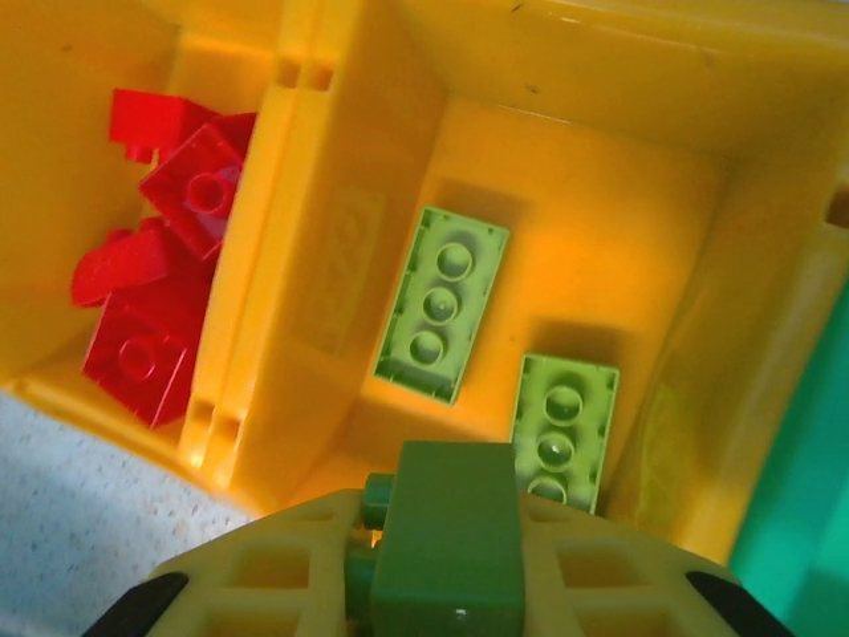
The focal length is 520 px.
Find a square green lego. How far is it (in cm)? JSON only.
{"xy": [449, 580], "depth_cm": 6.1}
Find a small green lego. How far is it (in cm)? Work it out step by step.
Pixel: (455, 252)
Endpoints: (411, 390), (467, 218)
Size in pixels = √((467 - 411)² + (390 - 218)²) = 181 px
True size ≈ 6.3 cm
Distance from the camera = focal length · true size / size in pixels = 520 · 6.3 / 181 = 18.1 cm
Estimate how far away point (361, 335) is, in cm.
18.5
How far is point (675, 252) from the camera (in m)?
0.171
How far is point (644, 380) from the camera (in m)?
0.177
